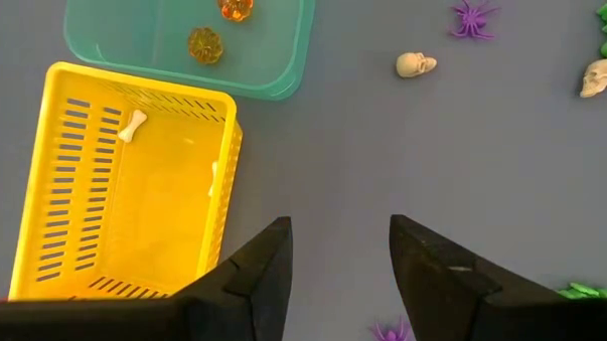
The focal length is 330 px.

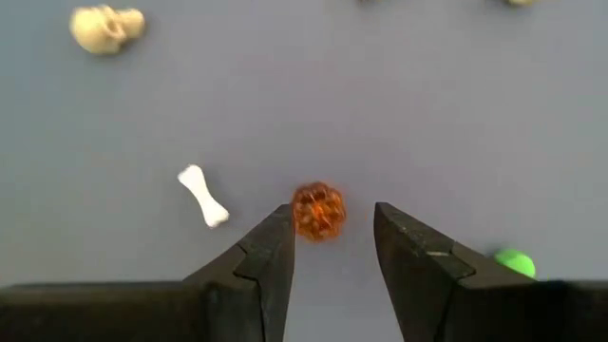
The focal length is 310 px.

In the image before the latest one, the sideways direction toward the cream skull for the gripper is right.
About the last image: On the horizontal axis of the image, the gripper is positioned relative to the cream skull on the right.
